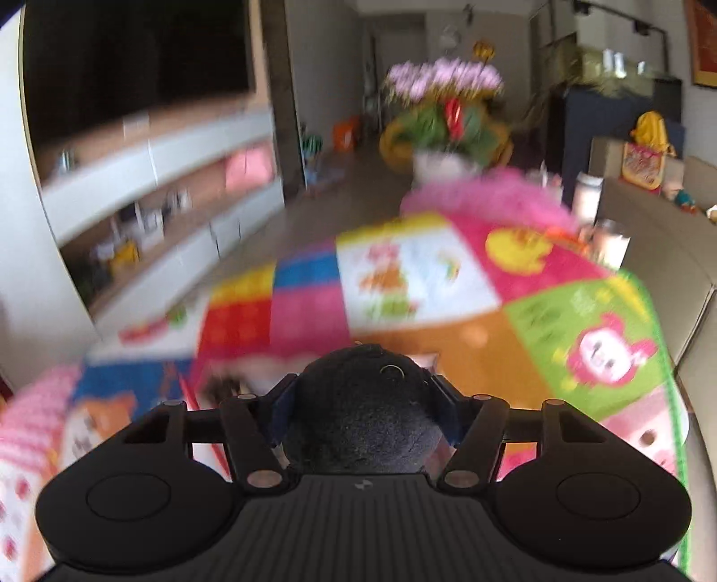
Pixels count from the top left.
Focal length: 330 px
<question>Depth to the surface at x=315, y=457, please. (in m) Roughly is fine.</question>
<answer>That's 0.11 meters.</answer>
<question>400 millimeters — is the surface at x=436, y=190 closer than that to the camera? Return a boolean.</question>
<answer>false</answer>
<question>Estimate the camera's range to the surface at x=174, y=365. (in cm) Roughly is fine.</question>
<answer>It's roughly 35 centimeters from the lens.</answer>
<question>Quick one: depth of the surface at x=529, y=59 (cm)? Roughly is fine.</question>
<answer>It's 346 centimeters away.</answer>
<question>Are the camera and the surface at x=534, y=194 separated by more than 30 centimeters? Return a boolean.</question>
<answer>true</answer>
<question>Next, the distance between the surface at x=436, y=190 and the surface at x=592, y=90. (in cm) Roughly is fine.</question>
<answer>About 171 centimeters.</answer>
